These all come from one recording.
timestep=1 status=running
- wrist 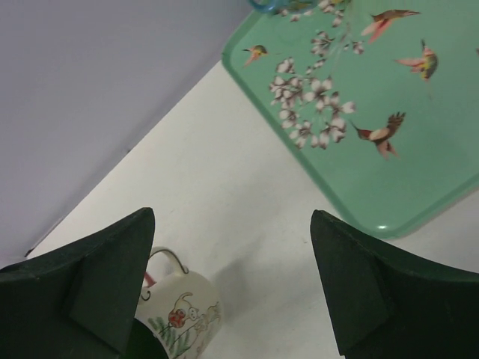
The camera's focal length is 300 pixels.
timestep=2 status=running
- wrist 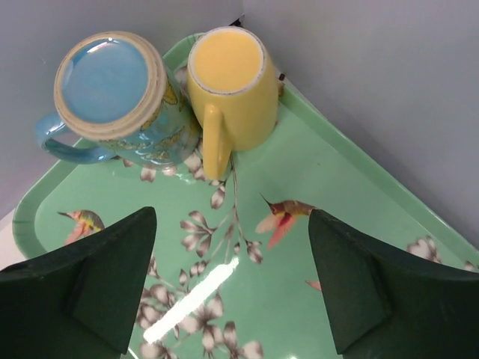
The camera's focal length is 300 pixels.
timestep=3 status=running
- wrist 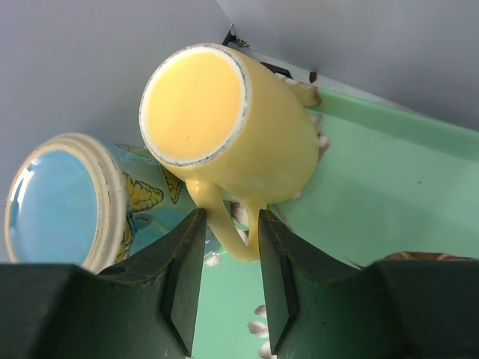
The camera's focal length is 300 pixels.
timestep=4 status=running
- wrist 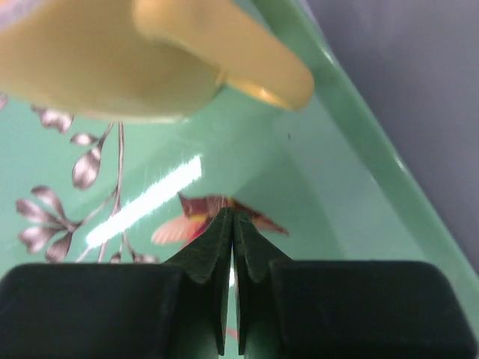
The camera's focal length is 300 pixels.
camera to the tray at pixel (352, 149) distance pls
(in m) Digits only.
0.147
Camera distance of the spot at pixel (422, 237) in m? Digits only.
0.151
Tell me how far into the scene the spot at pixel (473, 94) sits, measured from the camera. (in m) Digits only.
0.139
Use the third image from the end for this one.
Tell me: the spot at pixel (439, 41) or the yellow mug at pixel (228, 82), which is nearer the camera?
spot at pixel (439, 41)
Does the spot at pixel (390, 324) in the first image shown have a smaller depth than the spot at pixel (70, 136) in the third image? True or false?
True
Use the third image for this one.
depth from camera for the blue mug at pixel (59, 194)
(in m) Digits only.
0.139
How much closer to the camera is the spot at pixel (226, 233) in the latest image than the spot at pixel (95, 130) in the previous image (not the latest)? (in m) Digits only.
0.086
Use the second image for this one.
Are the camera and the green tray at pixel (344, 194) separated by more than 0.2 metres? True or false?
True
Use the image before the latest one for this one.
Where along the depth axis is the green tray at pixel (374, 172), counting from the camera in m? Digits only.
0.189
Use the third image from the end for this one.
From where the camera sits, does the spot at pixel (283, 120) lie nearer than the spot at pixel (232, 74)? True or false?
False
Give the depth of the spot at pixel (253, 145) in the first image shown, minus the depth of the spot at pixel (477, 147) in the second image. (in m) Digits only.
0.293
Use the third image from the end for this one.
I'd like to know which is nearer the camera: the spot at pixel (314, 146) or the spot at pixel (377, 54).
spot at pixel (377, 54)
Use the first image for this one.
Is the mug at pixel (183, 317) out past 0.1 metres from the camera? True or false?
True
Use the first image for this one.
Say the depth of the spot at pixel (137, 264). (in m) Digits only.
0.122
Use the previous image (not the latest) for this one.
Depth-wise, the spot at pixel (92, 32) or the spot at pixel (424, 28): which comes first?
spot at pixel (424, 28)
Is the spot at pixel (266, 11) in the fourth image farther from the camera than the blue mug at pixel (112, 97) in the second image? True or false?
False
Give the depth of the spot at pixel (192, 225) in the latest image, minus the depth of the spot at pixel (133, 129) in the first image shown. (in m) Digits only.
-0.500
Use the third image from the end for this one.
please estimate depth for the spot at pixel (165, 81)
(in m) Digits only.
0.204
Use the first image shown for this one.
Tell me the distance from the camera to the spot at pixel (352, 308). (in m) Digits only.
0.096
